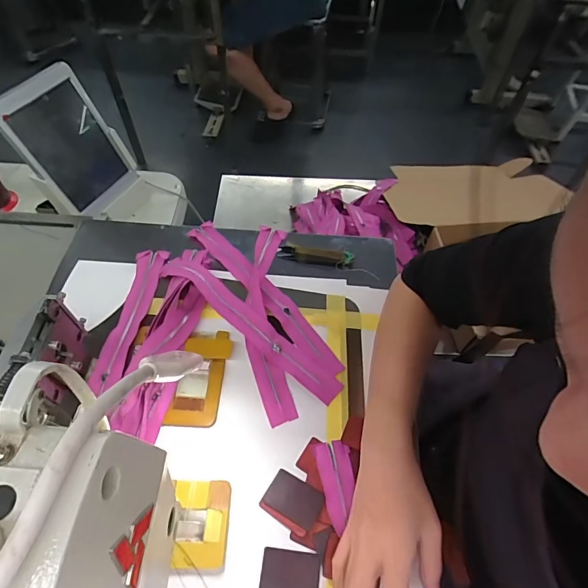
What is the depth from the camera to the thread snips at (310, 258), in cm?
55.4
